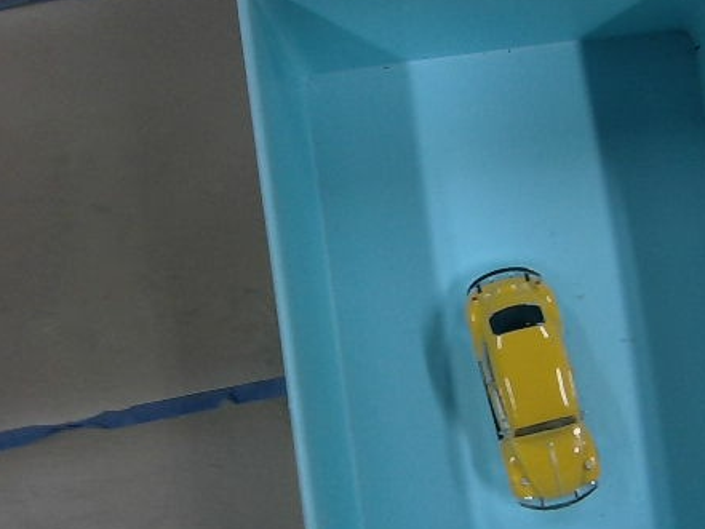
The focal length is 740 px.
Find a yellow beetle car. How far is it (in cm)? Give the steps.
Pixel: (515, 323)
Edge pixels: (501, 269), (563, 505)
Size in the image = sqrt((563 - 501)^2 + (505 - 269)^2) = 244 px
True size ≈ 12.6 cm
Depth = focal length * true size / size in the image = 740 * 12.6 / 244 = 38.2 cm
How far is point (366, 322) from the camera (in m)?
0.40
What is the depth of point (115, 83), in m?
0.41
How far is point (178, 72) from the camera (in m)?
0.41
